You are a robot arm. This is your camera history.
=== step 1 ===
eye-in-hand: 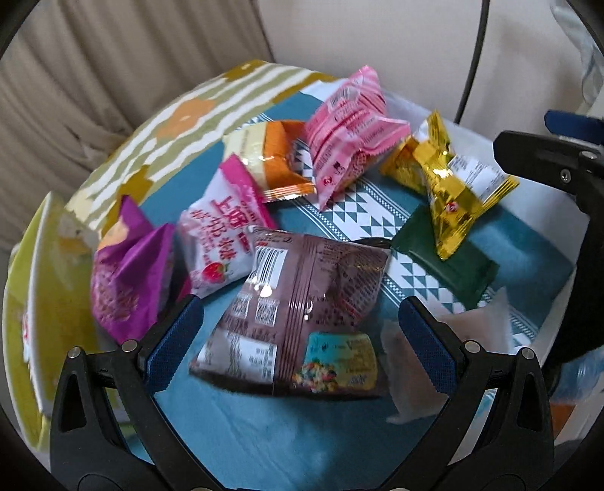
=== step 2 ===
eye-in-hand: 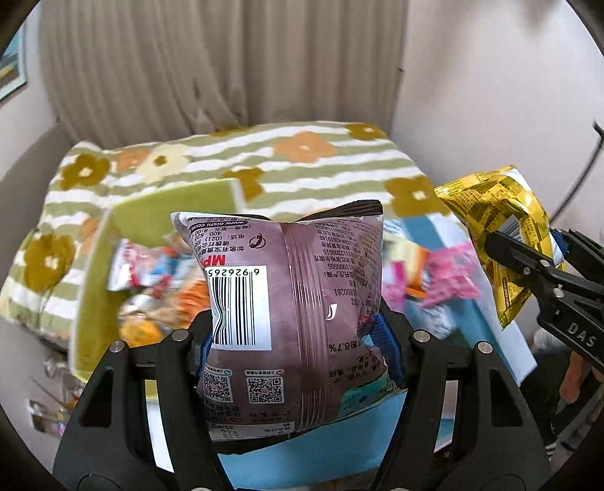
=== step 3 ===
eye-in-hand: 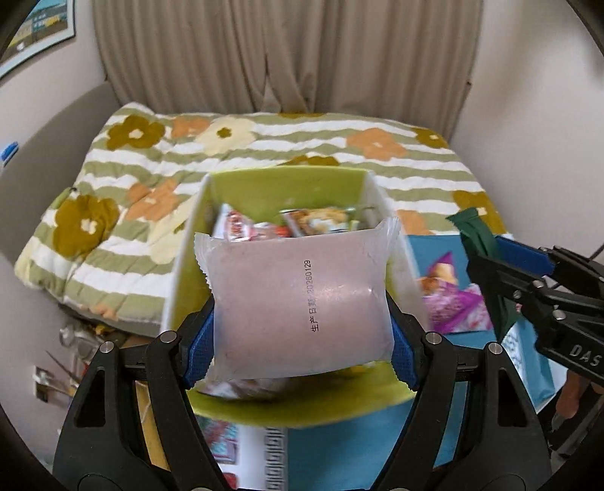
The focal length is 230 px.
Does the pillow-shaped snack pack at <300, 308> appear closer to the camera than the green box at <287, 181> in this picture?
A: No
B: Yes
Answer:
B
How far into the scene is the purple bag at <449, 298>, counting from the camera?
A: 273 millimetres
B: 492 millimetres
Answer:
A
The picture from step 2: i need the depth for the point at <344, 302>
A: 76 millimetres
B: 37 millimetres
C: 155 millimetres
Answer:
A
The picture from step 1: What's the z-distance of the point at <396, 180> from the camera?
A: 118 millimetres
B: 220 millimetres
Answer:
B
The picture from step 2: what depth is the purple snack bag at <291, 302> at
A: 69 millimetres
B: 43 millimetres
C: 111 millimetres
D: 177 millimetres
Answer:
A
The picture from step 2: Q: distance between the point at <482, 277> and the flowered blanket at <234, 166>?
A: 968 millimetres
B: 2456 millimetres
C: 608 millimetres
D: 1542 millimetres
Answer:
A
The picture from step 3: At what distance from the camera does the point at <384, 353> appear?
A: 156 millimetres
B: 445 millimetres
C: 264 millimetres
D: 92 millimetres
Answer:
D
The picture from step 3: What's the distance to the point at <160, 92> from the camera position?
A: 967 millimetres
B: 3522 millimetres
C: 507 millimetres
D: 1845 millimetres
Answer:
A
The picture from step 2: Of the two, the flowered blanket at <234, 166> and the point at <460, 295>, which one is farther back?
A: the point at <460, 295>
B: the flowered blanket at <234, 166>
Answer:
B
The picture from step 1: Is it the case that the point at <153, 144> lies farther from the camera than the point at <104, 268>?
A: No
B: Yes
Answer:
B
